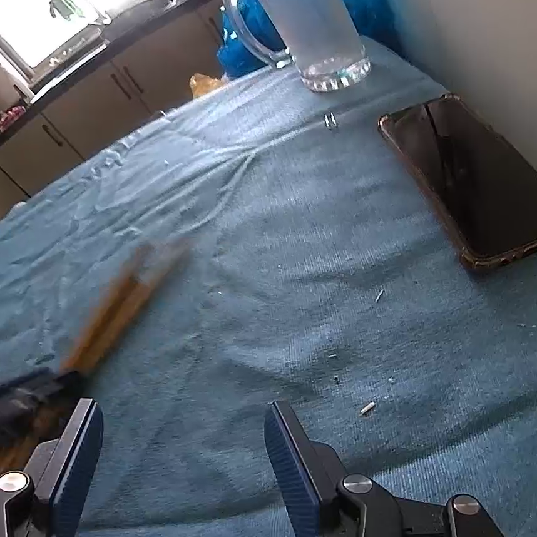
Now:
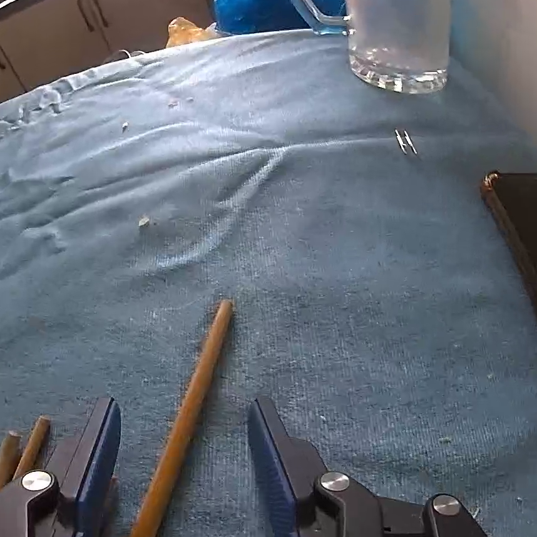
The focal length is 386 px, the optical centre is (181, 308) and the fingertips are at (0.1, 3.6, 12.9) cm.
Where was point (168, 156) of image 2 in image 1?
[192, 172]
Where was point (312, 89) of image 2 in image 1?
[277, 107]
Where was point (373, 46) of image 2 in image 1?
[312, 64]
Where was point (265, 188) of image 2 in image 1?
[246, 173]
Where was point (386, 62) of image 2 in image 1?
[323, 72]
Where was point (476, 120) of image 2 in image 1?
[387, 85]
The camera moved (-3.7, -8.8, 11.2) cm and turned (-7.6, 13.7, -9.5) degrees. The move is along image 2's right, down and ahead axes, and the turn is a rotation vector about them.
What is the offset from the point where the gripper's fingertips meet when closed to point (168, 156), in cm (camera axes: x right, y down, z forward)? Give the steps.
Same point in image 1: (192, 172)
Lens distortion: small
Corrected for the turn = (192, 172) rotated by (7.6, -13.7, 9.5) degrees = (125, 105)
Parallax in y = 105 - 156 = -51 px
Pixels from centre = 105 - 308 = -203 px
Depth = (focal length · move down - pixels from centre · move ahead) / parallax = (386 · (-8.8) - (-203) · 11.2) / (-51) = (-3396.8 - (-2273.6)) / (-51) = -1123.2 / (-51) = 22.0 cm
Right of the camera ≈ -0.8 cm
Down from the camera ≈ -9.2 cm
Offset = (right, down, depth) - fingertips = (-0.8, -9.2, 22.0) - (0.1, 3.6, 12.9) = (-0.9, -12.8, 9.1) cm
Would the fingertips close on that exact spot? no
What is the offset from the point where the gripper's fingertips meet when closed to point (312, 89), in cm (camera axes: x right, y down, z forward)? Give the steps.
Same point in image 1: (277, 107)
Lens distortion: large, but it has little effect on this depth
Corrected for the turn = (277, 107) rotated by (7.6, -13.7, 9.5) degrees = (224, 59)
Parallax in x = 224 - 312 = -88 px
Pixels from centre = 224 - 181 = 43 px
Depth = (focal length · move right - pixels from centre · move ahead) / parallax = (386 · (-3.7) - 43 · 11.2) / (-88) = (-1428.2 - 481.6) / (-88) = -1909.8 / (-88) = 21.7 cm
Right of the camera ≈ 8.8 cm
Down from the camera ≈ -14.7 cm
Offset = (right, down, depth) - fingertips = (8.8, -14.7, 21.7) - (0.1, 3.6, 12.9) = (8.7, -18.3, 8.8) cm
Would the fingertips close on that exact spot? no
